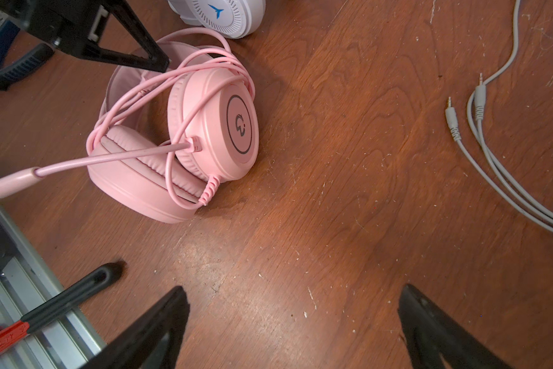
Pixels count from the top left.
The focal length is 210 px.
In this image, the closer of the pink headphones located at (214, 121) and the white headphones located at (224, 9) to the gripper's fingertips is the pink headphones.
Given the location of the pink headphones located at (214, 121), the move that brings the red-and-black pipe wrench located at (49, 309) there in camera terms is 20.9 cm right, 17.9 cm up and 7.1 cm back.
